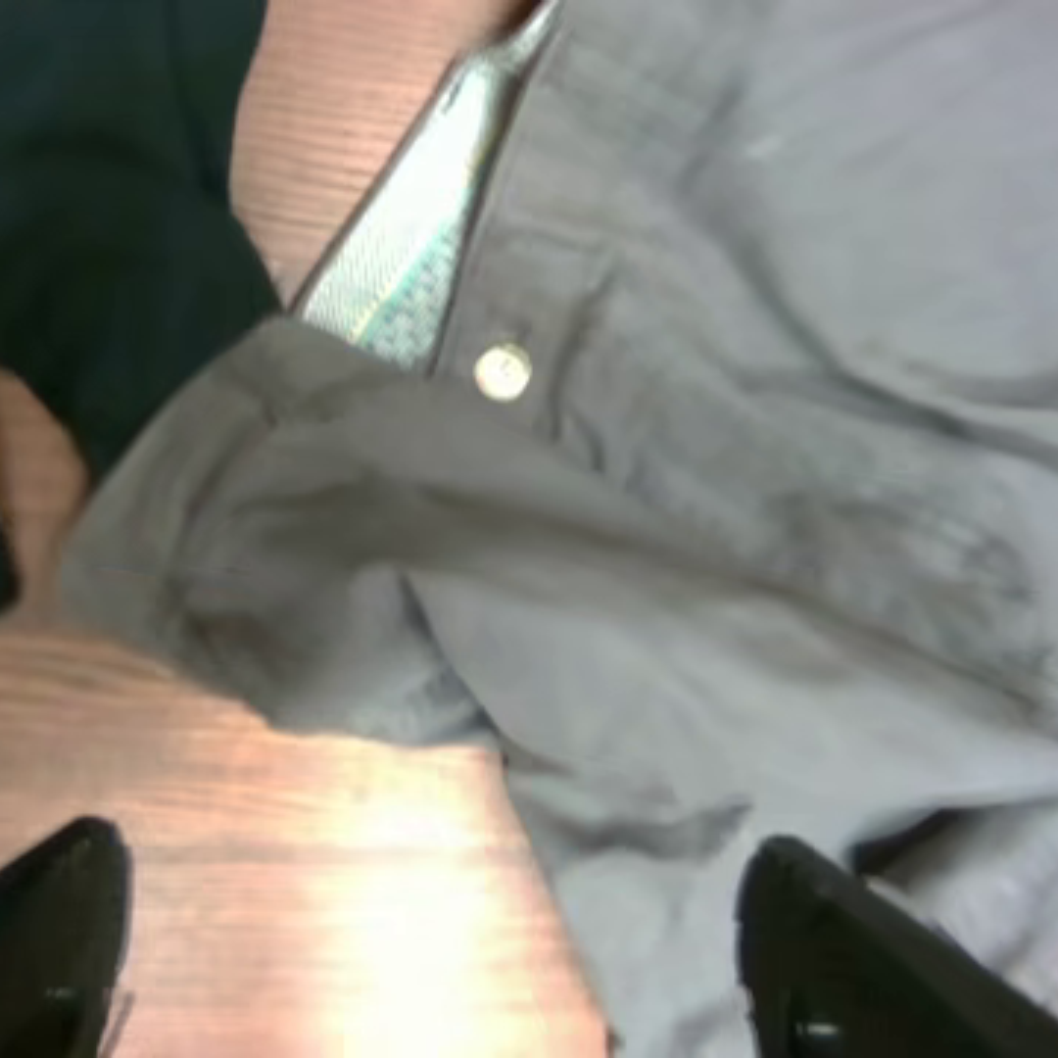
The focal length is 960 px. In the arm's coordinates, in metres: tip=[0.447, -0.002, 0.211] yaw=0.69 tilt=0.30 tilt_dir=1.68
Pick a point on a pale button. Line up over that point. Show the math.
Pale button: at (506, 362)
Spot straight below the gripper: (351, 588)
Gap right in the image ≈ 0.058 m
Gap up in the image ≈ 0.043 m
Image right, in the arm's axes = (cos(yaw), sin(yaw)) = (cos(0.69), sin(0.69)) = (0.771, 0.637)
Image up, in the arm's axes = (-sin(yaw), cos(yaw)) = (-0.637, 0.771)
Move = gap right × image right + gap up × image up = 0.058 × (0.771, 0.637) + 0.043 × (-0.637, 0.771) = (0.017, 0.070) m
Goal = tip + move = (0.447, -0.002) + (0.017, 0.070) = (0.464, 0.068) m
Distance to move = √(0.017² + 0.070²) = 0.072 m
Lined up already (within 0.02 m)? 0.072 ≥ 0.02, so no
